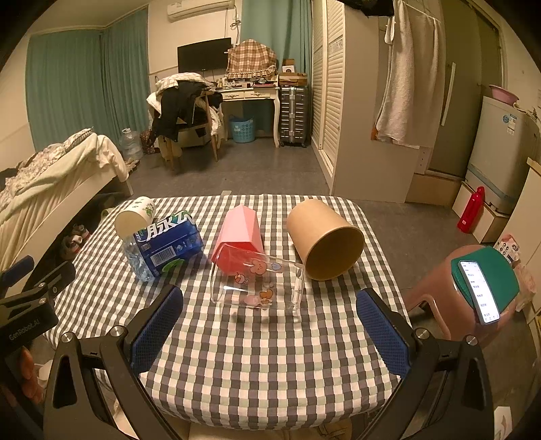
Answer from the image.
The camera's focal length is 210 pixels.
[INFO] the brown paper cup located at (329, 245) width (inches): 2.9
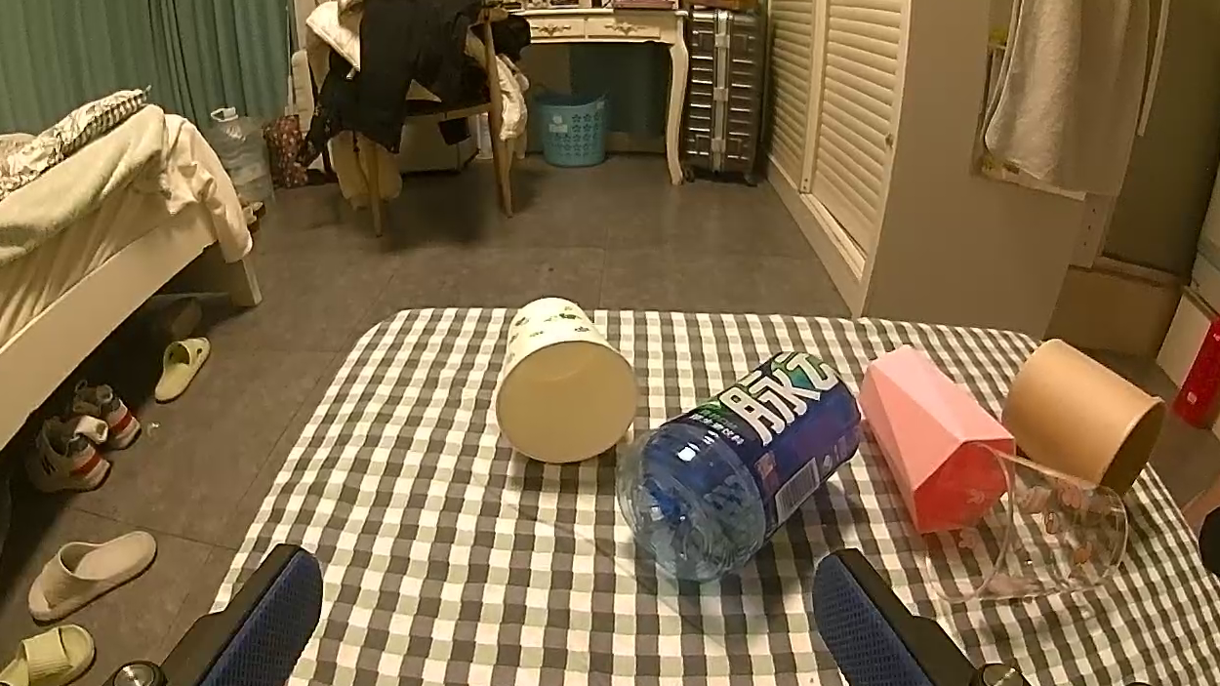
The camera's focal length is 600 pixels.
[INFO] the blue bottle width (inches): 2.3
